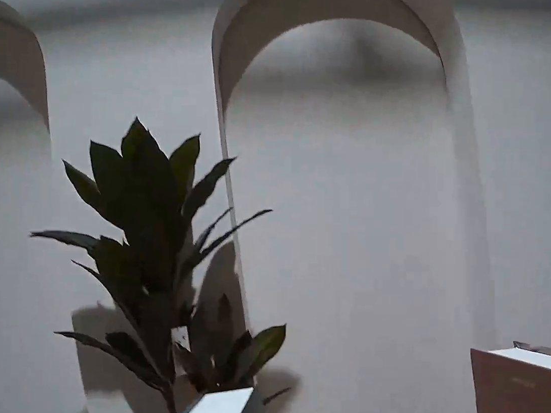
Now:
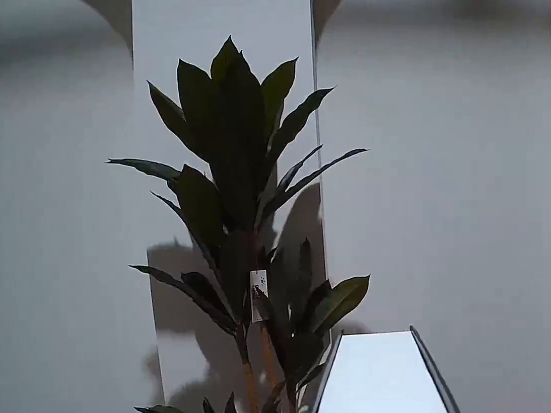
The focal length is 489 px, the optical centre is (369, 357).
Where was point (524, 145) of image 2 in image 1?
[423, 193]
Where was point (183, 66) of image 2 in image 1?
[94, 145]
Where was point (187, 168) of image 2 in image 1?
[104, 238]
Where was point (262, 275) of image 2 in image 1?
[183, 331]
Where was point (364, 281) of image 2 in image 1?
[282, 330]
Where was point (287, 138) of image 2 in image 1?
[198, 204]
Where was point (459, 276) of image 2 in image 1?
[374, 317]
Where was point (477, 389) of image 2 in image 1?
out of view
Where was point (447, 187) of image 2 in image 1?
[356, 236]
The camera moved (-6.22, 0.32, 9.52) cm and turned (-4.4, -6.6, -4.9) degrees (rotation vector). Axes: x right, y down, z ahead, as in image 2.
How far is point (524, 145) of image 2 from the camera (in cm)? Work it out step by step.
In image 1: (423, 193)
Lens distortion: too large to triangulate
Estimated depth ≈ 152.1 cm
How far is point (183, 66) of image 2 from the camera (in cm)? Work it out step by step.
In image 1: (94, 145)
Lens distortion: too large to triangulate
Estimated depth ≈ 91.4 cm
